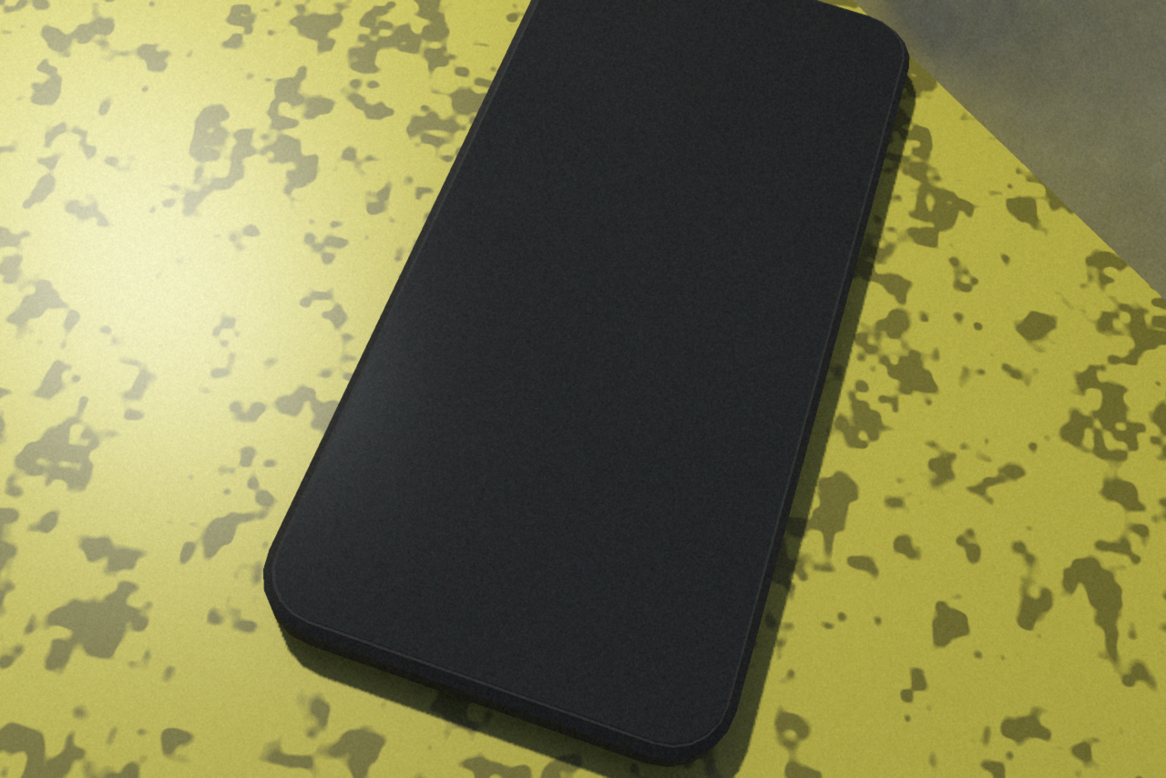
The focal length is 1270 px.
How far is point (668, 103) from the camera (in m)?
0.241
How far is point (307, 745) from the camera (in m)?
0.189
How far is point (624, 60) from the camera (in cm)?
24.4
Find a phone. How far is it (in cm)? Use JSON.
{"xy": [602, 371], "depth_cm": 21.3}
